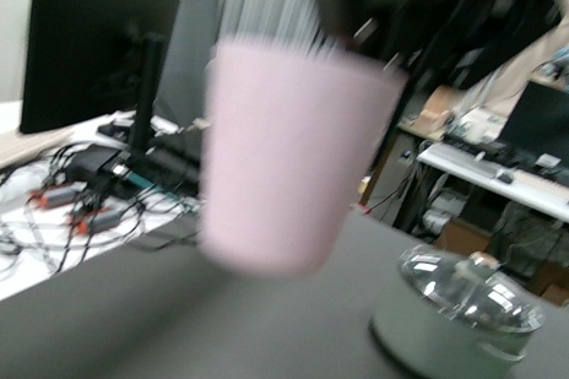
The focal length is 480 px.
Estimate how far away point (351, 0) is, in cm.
25.8
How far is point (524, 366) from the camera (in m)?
0.887
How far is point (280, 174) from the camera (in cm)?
24.3
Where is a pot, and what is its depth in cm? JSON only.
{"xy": [458, 321], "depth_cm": 69.9}
